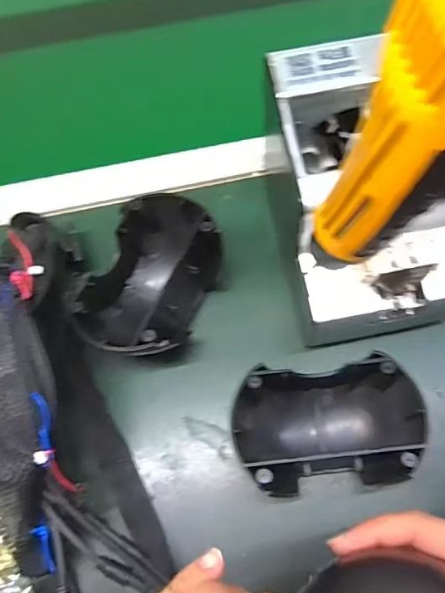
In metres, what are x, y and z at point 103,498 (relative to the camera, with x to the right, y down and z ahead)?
(-0.094, 0.161, 0.385)

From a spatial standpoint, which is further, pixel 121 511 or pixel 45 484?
pixel 121 511

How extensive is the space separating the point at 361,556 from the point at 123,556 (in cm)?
16.1

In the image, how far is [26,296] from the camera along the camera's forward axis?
13.89 inches

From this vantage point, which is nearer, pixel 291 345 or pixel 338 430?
pixel 338 430

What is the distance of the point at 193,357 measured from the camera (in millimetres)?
418

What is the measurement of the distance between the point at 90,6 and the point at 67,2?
43mm

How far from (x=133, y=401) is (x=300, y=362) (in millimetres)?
146

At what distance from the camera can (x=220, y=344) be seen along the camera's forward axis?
16.62 inches

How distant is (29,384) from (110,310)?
116 millimetres

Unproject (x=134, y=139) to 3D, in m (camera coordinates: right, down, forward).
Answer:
(-0.167, -0.299, 0.955)

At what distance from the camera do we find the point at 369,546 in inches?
9.79

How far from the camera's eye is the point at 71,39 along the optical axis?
818mm

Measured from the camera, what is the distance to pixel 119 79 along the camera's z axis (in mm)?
880

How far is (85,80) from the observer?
863 millimetres

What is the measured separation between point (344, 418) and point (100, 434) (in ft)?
0.654

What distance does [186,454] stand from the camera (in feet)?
1.280

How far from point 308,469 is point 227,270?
0.617ft

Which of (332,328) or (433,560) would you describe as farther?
(332,328)

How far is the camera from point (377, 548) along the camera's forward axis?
0.249m

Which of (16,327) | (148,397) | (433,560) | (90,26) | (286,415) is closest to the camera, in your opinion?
(433,560)

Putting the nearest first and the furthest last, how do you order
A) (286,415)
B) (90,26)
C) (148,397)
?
1. (286,415)
2. (148,397)
3. (90,26)

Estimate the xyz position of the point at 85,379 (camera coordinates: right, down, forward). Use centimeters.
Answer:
(-11.4, 7.0, 41.4)
